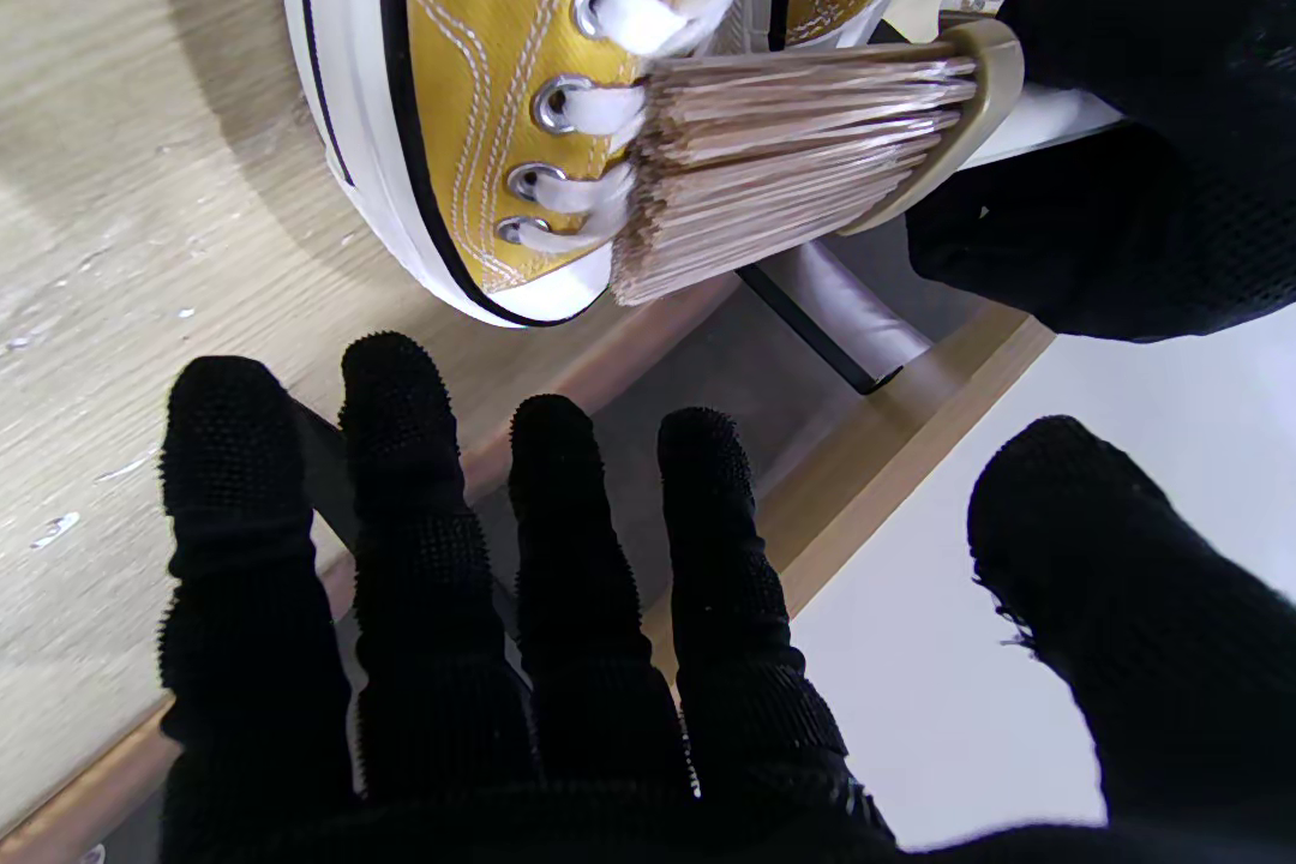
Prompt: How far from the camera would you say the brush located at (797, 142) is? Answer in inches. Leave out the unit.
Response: 5.3

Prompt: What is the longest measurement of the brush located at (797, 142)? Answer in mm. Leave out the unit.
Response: 91

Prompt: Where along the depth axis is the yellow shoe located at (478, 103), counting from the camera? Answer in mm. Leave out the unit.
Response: 110

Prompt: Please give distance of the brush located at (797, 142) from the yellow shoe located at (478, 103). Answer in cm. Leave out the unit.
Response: 6.8

